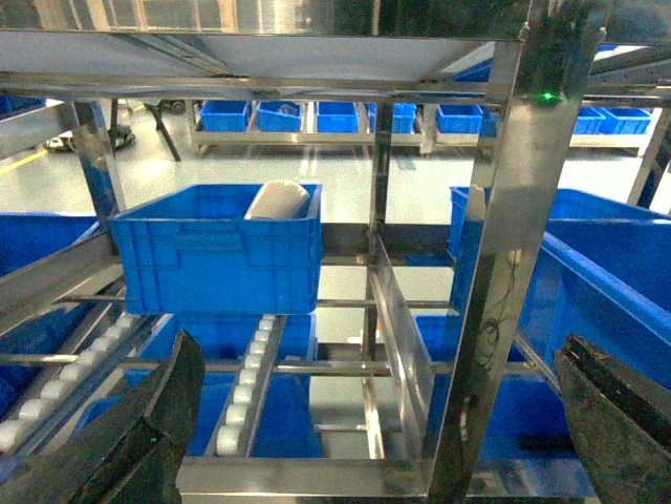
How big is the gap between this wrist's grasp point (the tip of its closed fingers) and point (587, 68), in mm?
196

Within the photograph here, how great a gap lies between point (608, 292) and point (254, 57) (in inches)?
15.14

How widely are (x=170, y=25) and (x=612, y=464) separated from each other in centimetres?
23.6

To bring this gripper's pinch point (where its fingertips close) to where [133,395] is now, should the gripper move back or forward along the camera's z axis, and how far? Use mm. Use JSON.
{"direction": "back", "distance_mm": 23}

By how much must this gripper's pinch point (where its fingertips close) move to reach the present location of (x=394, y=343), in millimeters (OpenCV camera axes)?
(73, 114, 603)

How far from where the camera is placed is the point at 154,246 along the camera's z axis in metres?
0.646

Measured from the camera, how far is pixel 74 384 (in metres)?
0.532

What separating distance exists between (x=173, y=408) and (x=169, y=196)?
887 millimetres

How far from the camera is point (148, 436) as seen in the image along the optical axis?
2.92 inches

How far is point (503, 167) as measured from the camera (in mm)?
233

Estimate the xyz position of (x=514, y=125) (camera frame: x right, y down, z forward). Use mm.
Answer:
(89, -72, 221)

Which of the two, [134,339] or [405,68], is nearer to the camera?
[405,68]

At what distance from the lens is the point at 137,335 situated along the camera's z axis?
691 mm

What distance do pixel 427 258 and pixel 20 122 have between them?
89.5 centimetres

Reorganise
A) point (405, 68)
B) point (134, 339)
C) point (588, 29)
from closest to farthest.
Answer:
point (588, 29) → point (405, 68) → point (134, 339)

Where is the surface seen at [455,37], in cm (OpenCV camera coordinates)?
(5.2, -10.7, 19.9)

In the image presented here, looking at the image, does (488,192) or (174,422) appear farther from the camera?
(488,192)

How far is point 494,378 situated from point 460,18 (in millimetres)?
241

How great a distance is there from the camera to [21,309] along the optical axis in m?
0.749

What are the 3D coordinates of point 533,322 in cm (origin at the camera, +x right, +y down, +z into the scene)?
(26.4, 8.6, 59.3)

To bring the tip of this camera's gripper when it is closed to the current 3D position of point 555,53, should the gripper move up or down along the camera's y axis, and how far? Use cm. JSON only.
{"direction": "up", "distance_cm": 12.4}

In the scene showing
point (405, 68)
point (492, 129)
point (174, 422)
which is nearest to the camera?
point (174, 422)

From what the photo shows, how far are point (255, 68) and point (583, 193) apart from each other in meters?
0.904

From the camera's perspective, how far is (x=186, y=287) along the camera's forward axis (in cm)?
67.3

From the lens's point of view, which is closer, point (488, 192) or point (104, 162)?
point (488, 192)

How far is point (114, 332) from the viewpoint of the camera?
0.646 metres

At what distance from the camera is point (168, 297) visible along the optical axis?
2.226 feet
